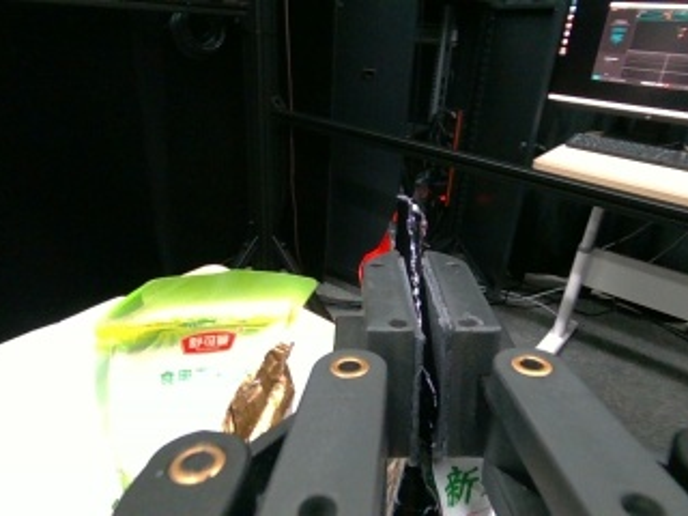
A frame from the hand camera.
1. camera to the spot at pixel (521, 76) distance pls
152 cm or so.
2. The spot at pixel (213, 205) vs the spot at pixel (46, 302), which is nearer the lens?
I'd say the spot at pixel (46, 302).
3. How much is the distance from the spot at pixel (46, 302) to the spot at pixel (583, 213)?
190 cm or so.
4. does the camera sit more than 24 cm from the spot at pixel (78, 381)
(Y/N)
Y
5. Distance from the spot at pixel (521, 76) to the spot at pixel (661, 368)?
Close to 114 cm.
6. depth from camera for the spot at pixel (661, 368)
Around 160 cm.
